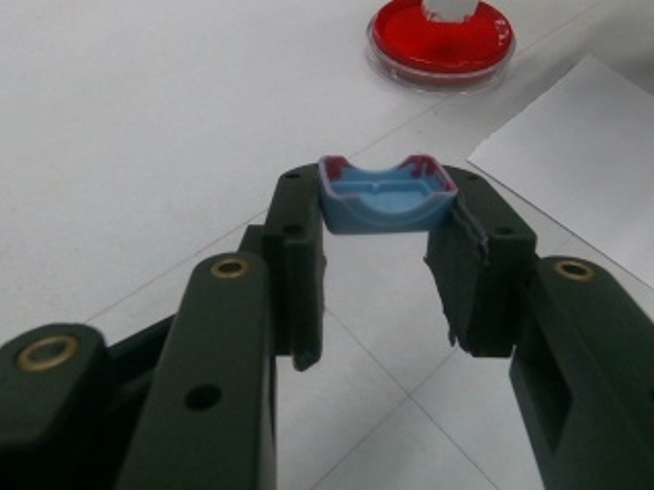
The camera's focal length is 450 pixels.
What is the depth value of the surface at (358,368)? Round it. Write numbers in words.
Fifteen centimetres.
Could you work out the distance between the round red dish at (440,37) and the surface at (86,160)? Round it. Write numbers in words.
Nineteen centimetres.
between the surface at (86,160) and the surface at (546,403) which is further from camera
The surface at (86,160).
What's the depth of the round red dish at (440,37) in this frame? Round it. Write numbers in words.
Twenty-four centimetres.
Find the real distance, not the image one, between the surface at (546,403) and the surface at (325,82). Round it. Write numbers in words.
Twenty centimetres.
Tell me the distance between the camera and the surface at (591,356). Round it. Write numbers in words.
Six centimetres.
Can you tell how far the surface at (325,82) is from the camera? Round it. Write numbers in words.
Twenty-three centimetres.
